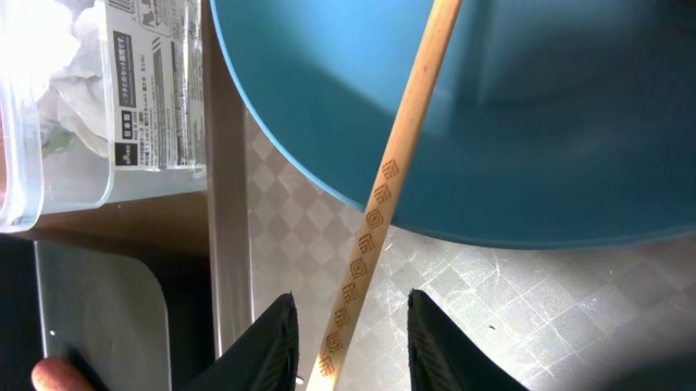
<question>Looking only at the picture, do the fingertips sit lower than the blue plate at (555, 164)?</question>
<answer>yes</answer>
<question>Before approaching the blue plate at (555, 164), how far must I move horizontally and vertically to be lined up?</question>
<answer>right 6.4cm / up 3.5cm</answer>
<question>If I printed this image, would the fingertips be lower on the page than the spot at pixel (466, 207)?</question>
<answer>yes</answer>
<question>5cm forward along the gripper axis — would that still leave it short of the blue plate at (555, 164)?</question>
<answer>no</answer>
